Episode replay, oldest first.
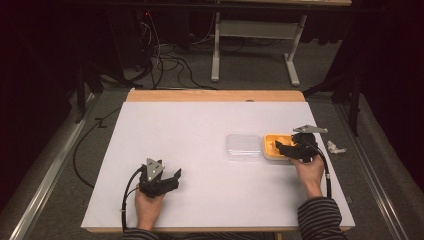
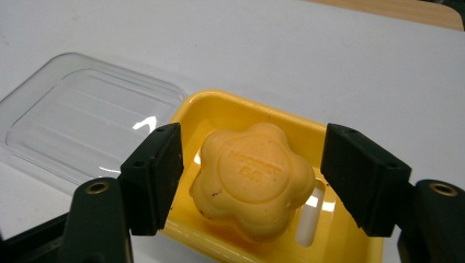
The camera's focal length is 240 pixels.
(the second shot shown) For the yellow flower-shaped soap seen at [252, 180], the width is 2 inches.
